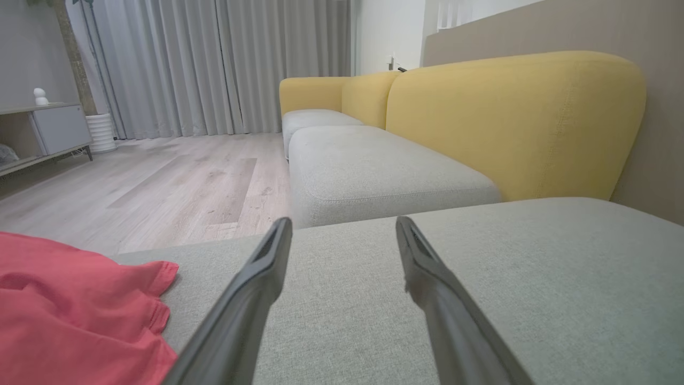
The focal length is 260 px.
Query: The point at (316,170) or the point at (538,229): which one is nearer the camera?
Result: point at (538,229)
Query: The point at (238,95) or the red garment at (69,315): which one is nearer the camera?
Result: red garment at (69,315)
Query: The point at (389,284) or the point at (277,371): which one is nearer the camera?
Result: point at (277,371)
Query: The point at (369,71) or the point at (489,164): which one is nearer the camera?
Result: point at (489,164)
